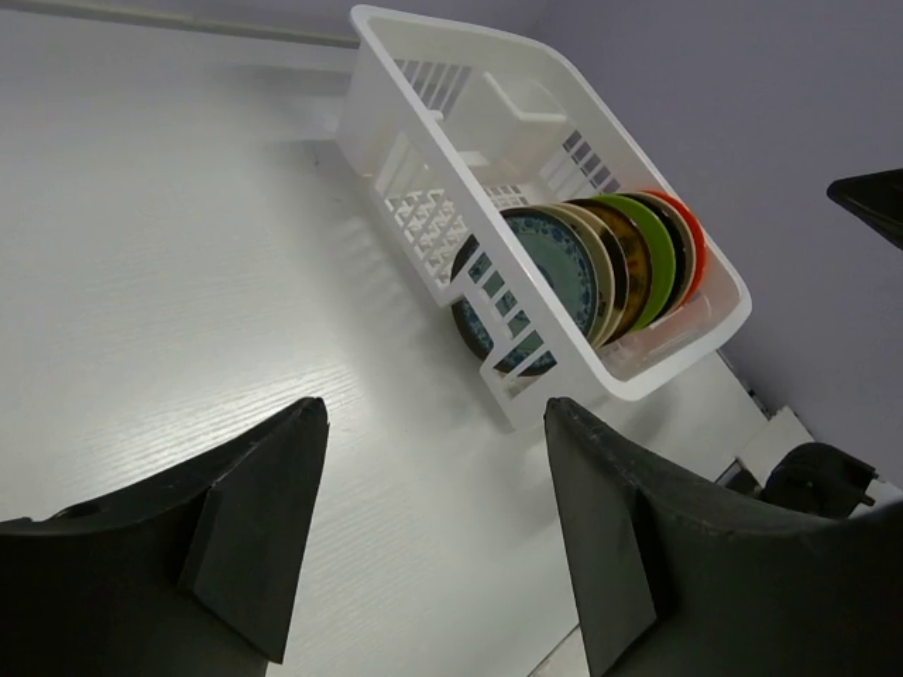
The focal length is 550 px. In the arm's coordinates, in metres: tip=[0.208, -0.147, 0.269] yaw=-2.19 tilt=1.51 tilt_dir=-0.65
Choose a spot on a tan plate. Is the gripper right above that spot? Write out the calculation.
Tan plate: pixel (590, 240)
Spot straight below the gripper: (244, 588)
Error right in the image ≈ 0.194 m
Error up in the image ≈ 0.260 m
Image right, in the arm's axes = (cos(yaw), sin(yaw)) = (cos(-2.19), sin(-2.19)) = (-0.580, -0.814)
Image up, in the arm's axes = (-sin(yaw), cos(yaw)) = (0.814, -0.580)
Move = error right * image right + error up * image up = 0.194 * (-0.580, -0.814) + 0.260 * (0.814, -0.580) = (0.099, -0.309) m
New position = tip + move = (0.208, -0.147) + (0.099, -0.309) = (0.307, -0.456) m
Length of the move = sqrt(0.099^2 + (-0.309)^2) = 0.324 m
Lined up (within 0.02 m)? 0.324 >= 0.02, so no
